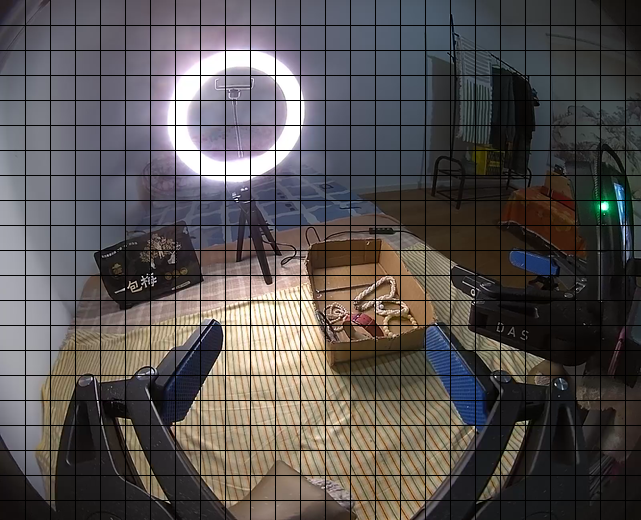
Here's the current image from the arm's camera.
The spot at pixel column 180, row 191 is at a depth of one hundred three centimetres.
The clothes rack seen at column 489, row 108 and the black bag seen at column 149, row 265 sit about two hundred forty-eight centimetres from each other.
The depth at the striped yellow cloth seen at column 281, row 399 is twenty-eight centimetres.
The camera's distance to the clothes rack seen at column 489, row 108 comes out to one hundred fifty centimetres.
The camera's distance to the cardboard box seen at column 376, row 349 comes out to thirty-one centimetres.
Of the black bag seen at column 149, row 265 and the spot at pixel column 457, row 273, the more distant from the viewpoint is the black bag seen at column 149, row 265.
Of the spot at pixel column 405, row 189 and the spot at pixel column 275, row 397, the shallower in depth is the spot at pixel column 275, row 397.
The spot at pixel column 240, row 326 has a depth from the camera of forty centimetres.
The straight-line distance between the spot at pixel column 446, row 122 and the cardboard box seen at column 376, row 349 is two hundred thirty-seven centimetres.
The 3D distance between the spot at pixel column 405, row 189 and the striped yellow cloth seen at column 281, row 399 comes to two hundred fifteen centimetres.
